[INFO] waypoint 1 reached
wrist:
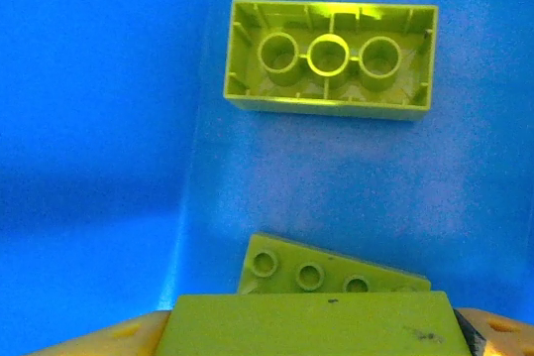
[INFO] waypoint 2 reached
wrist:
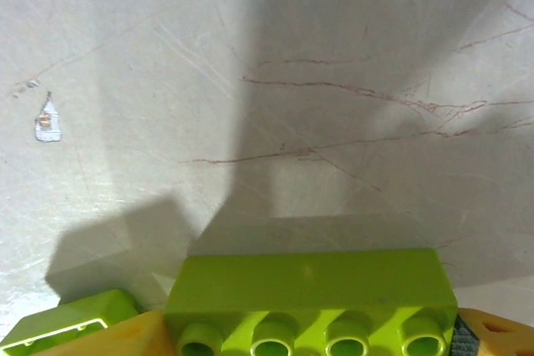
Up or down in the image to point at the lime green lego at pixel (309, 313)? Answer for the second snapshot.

Up

